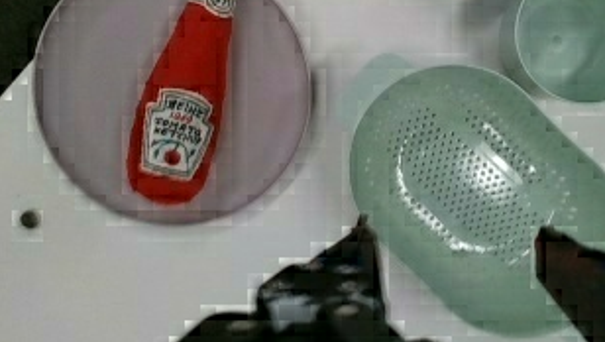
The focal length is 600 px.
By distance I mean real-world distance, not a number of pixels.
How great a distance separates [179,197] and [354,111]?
0.180 metres

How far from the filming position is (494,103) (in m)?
0.523

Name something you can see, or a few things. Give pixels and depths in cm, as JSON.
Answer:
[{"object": "strainer", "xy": [488, 193], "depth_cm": 54.2}]

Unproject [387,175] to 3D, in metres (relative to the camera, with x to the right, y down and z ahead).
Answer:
(0.077, 0.005, 0.542)

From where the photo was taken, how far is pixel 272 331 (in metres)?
0.111

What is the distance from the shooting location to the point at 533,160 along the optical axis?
526 mm

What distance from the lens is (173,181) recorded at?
0.536 meters

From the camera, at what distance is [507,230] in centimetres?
54.2

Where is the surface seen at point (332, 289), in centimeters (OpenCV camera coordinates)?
(0.6, 2.3, 12.0)

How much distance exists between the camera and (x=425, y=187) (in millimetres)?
545

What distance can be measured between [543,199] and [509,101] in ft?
0.309

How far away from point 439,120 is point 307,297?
17.62 inches

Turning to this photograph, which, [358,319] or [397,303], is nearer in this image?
[358,319]

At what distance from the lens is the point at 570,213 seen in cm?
52.2

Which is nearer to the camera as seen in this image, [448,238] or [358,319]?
[358,319]

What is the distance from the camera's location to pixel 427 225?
546 millimetres
